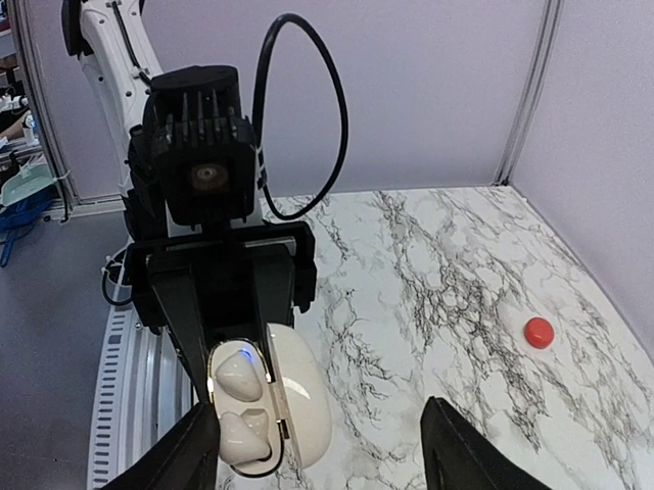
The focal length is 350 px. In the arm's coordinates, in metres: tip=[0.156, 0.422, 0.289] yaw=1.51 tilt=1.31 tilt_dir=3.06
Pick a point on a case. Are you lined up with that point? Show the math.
Case: pixel (304, 405)
Spot straight below the gripper: (320, 430)
Offset right in the image ≈ -0.004 m
Offset up in the image ≈ 0.008 m
Image right, in the arm's axes = (cos(yaw), sin(yaw)) = (cos(1.51), sin(1.51)) = (0.061, 0.998)
Image up, in the arm's axes = (-sin(yaw), cos(yaw)) = (-0.998, 0.061)
Move = offset right × image right + offset up × image up = -0.004 × (0.061, 0.998) + 0.008 × (-0.998, 0.061) = (-0.008, -0.004) m
New position = tip + move = (0.156, 0.422) + (-0.008, -0.004) = (0.148, 0.418) m
Distance to move = √((-0.008)² + (-0.004)²) = 0.009 m
Lined up (within 0.02 m)? 0.009 < 0.02, so yes
